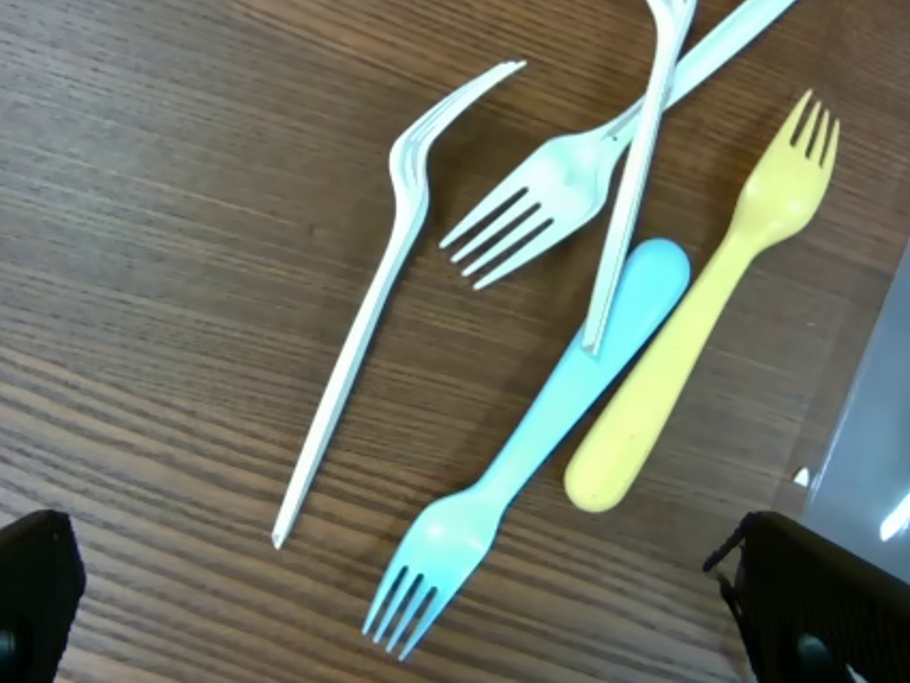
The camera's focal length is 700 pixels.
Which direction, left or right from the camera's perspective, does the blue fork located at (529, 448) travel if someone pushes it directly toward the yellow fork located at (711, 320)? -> right
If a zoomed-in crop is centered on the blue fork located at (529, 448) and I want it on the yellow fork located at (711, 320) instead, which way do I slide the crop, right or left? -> right
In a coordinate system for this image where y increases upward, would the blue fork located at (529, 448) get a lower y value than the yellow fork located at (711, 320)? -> yes
